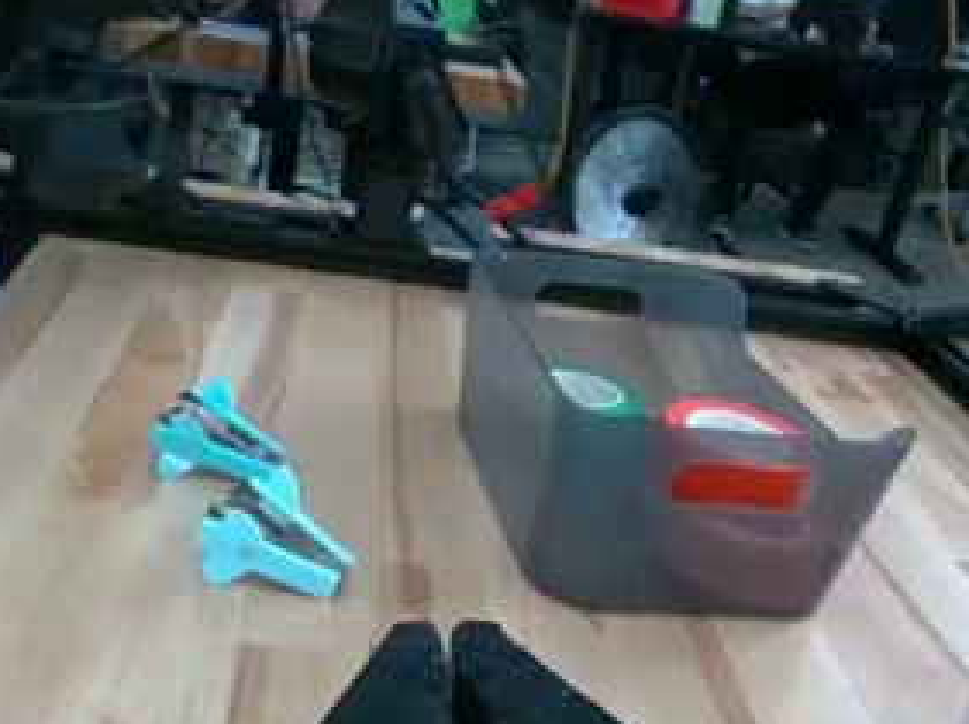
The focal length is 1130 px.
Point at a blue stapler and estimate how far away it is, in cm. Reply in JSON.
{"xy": [267, 539], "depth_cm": 41.6}
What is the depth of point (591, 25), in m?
3.42
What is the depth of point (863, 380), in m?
0.69
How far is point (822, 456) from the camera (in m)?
0.40
